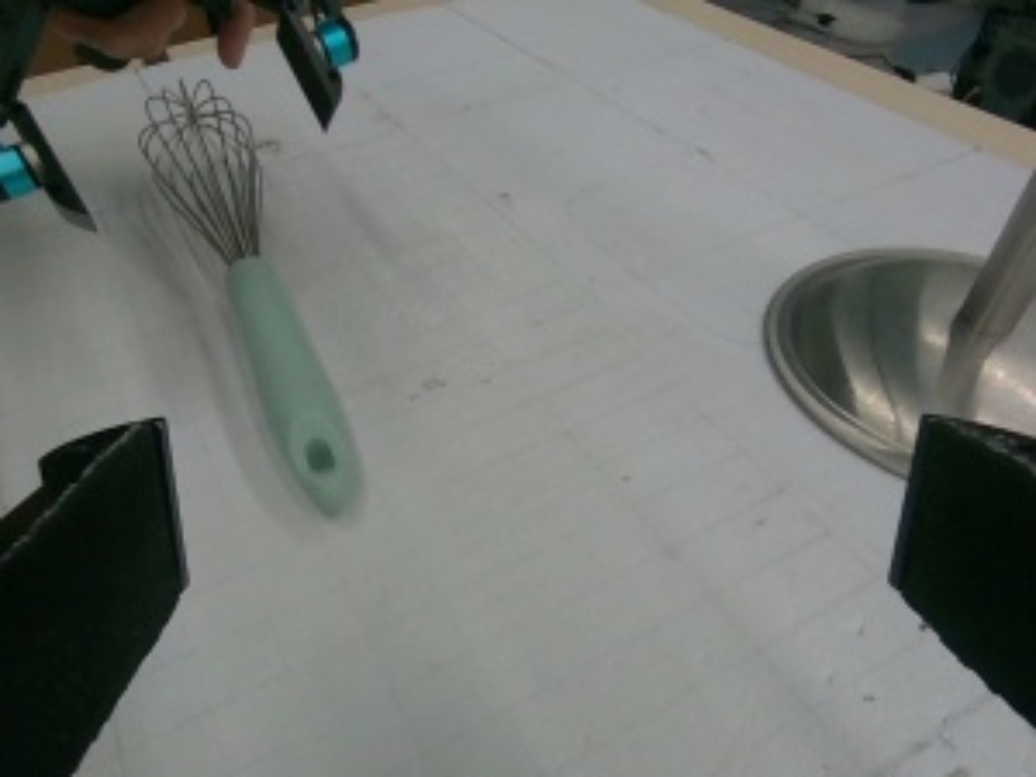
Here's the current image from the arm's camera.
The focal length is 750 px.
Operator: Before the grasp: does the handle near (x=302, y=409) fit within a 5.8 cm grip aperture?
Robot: yes
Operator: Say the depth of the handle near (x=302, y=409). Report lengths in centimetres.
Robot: The handle near (x=302, y=409) has a depth from the camera of 26.2 cm.
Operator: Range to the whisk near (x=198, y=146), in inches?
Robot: The whisk near (x=198, y=146) appears at a camera distance of 18.0 in.
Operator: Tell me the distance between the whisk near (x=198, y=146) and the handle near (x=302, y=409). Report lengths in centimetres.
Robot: The direct distance between the whisk near (x=198, y=146) and the handle near (x=302, y=409) works out to 27.3 cm.
